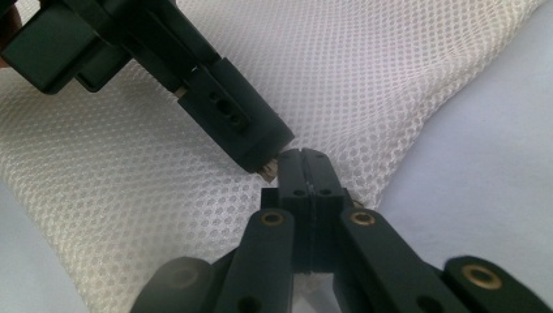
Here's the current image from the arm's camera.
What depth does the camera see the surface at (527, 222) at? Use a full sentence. The camera sees the surface at (527, 222) at a depth of 10.3 cm.
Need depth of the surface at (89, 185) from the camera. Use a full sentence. The range from the camera to the surface at (89, 185) is 10.7 cm.
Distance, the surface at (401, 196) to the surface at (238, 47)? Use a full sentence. Measured point to point, the surface at (401, 196) and the surface at (238, 47) are 11.9 cm apart.
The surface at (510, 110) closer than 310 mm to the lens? Yes
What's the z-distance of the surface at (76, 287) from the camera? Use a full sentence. The surface at (76, 287) sits 8.9 cm from the camera.
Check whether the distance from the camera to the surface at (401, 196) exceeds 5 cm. Yes
